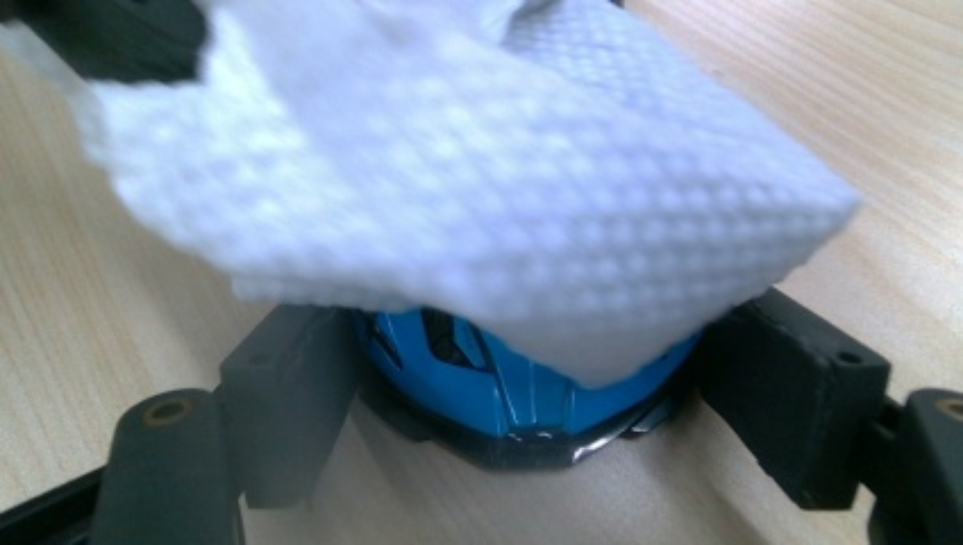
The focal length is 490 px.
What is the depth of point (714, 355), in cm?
8.1
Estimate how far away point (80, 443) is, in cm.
9.8
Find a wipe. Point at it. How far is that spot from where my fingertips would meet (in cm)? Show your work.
Where the fingertips would meet: pixel (519, 309), depth ~ 11.2 cm
Wipe: pixel (482, 162), depth ~ 5.4 cm
Ahead = object depth - fingertip depth = 5.4 - 11.2 = -5.8 cm
Right of the fingertips ~ -0.9 cm
Down from the fingertips ~ -2.0 cm
Total distance = sqrt(ahead**2 + right**2 + down**2) = sqrt((-5.8)**2 + (-0.9)**2 + (-2.0)**2) = 6.2 cm
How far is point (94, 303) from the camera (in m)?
0.11
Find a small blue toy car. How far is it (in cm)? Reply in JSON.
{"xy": [459, 391], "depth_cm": 7.6}
